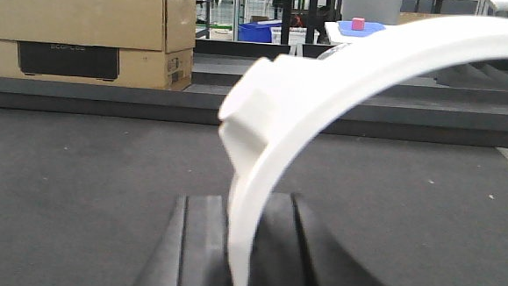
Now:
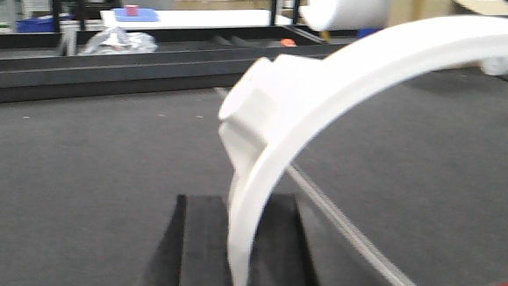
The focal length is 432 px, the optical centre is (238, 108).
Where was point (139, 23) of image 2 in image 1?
[363, 38]
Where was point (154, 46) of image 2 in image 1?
hidden
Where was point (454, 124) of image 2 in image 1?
out of view
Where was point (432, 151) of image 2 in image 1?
out of view
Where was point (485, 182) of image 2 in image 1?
out of view
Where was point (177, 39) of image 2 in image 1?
hidden
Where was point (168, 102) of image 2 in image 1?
[433, 156]
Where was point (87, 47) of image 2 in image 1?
hidden
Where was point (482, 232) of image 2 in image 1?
out of view
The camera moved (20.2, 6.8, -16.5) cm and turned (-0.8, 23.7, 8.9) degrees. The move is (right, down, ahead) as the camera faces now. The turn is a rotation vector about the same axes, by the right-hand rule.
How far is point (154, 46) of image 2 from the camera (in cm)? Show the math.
Match in image 1: hidden, so can't triangulate
Depth: about 194.4 cm
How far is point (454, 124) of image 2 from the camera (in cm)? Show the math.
Match in image 1: out of view, so can't triangulate
Depth: about 109.5 cm
